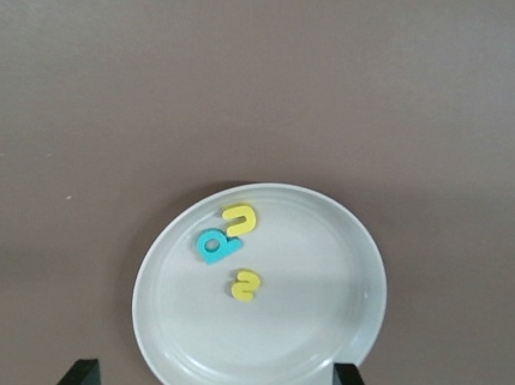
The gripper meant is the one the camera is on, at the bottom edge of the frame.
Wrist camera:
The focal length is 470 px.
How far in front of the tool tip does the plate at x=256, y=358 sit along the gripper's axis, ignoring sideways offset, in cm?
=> About 22 cm, forward only.
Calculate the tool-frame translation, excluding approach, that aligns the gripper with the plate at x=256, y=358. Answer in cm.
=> Move 2 cm right and 9 cm down.
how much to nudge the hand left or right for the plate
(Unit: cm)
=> Estimate: 2 cm right.
